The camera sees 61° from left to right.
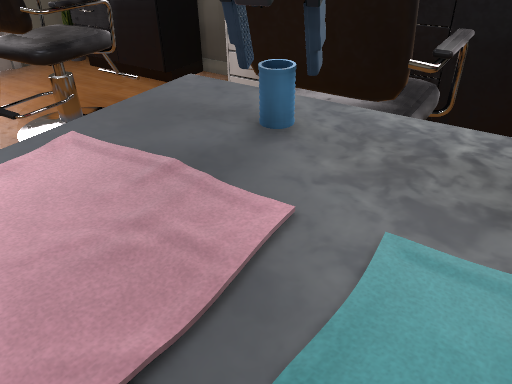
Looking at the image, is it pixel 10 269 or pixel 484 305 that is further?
pixel 10 269

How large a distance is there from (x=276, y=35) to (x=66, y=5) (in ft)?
3.981

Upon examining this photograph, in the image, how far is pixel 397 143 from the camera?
1.360 ft

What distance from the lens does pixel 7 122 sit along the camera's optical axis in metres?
2.494

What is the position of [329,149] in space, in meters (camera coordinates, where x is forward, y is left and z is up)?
(0.407, -0.069, 0.040)

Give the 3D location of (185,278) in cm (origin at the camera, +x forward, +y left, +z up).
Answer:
(25.9, 4.2, -5.2)

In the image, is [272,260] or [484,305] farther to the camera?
[272,260]

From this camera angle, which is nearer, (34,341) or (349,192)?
(34,341)

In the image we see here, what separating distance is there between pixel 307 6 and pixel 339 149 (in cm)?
12.9

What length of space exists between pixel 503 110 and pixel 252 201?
1922mm

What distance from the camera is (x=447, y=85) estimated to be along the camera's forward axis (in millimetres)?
1955

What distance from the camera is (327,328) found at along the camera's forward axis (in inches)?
8.79

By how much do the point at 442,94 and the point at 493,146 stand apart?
175.1 cm

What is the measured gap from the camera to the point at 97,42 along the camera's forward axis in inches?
83.00

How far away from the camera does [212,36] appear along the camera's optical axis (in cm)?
307.9

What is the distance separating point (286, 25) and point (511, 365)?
3.314ft

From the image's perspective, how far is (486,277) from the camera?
252mm

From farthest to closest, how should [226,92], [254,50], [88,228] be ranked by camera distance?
[254,50]
[226,92]
[88,228]

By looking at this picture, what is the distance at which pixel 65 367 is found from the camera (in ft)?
0.682

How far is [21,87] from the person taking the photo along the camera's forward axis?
119.12 inches

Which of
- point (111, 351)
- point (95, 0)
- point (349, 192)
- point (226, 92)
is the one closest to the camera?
point (111, 351)

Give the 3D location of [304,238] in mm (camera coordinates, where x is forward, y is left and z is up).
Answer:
(295, -33, -32)

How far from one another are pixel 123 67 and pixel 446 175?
127.46 inches
